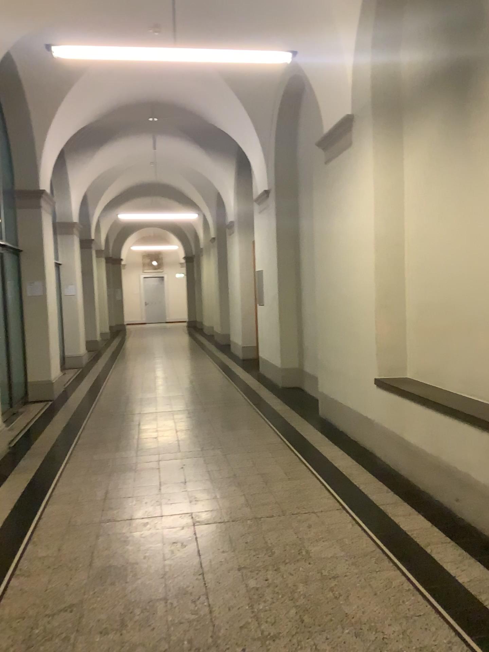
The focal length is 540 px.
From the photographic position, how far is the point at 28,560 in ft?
10.0

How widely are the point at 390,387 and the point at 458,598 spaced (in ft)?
6.51

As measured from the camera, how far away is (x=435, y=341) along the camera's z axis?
4.17 meters

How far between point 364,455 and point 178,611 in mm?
2558

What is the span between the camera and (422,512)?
3.50 metres

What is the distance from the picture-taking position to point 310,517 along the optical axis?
3.49 meters

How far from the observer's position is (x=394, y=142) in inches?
179

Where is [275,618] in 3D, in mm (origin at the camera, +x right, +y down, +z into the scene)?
(143, 1356, 2447)

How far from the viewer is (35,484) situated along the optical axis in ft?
13.8

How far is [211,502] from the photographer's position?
149 inches

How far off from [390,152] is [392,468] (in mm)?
2602

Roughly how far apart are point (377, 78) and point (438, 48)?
64 centimetres

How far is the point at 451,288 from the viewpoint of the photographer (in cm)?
393

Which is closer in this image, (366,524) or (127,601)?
(127,601)

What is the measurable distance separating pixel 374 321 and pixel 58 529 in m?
2.99

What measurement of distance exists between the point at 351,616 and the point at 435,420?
169cm

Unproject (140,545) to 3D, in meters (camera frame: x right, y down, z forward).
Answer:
(-0.61, 1.33, 3.18)

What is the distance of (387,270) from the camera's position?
470cm

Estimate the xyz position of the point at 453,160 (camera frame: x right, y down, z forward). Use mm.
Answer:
(1479, -1116, 3816)
